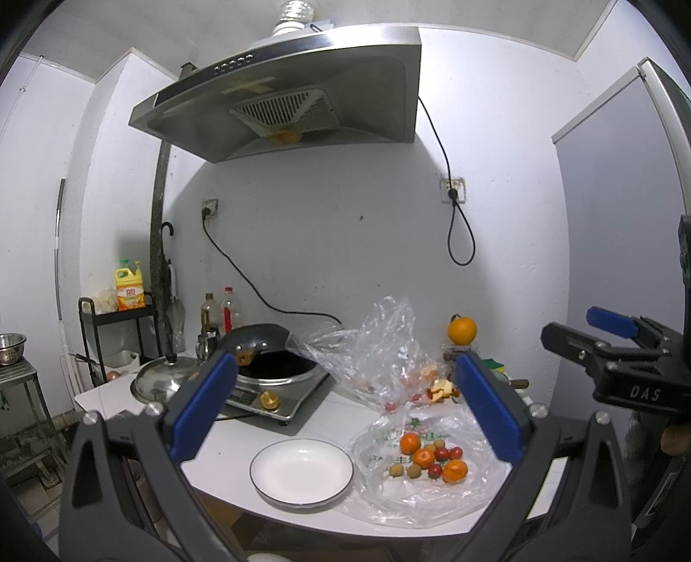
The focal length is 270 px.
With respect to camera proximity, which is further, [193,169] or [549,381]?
[193,169]

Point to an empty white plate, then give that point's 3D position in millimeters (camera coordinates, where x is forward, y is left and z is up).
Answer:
[301, 472], at (379, 76, -347)

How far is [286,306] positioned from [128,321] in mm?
874

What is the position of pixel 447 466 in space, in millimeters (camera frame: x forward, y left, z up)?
(345, -177, -320)

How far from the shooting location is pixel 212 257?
41.92 inches

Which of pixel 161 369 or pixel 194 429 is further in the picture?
pixel 161 369

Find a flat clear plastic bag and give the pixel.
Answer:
(467, 489)

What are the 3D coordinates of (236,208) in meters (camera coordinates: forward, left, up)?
(1.034, 0.457, 0.301)

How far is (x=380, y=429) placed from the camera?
49.0cm

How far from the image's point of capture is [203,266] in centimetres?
107.7

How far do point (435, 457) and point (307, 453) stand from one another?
9.60 inches

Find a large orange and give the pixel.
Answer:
(462, 331)

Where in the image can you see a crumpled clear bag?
(372,346)

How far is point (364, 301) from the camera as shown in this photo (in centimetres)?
94.6

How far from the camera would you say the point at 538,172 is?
78.5cm

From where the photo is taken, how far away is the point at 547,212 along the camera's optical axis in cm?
78.8

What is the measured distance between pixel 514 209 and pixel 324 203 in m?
0.72

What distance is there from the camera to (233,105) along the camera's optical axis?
665 millimetres

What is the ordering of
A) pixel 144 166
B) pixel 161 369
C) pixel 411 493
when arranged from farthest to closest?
pixel 144 166 → pixel 161 369 → pixel 411 493

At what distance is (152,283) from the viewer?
1032mm

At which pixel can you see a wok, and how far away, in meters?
(277, 368), 0.670 meters

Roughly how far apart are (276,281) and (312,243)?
0.20 metres
